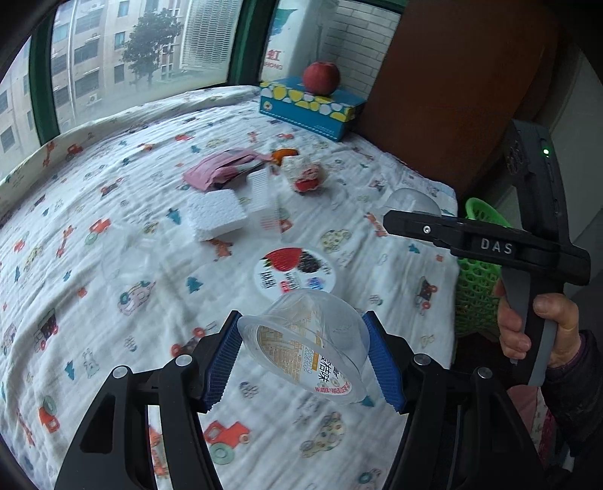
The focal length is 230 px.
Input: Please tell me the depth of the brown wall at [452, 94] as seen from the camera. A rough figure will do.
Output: 31 cm
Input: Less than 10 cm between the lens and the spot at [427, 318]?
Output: no
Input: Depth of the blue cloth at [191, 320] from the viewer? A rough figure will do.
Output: I can't answer that: there isn't a blue cloth in the photo.
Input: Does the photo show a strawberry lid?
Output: yes
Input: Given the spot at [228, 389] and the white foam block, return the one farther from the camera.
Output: the white foam block
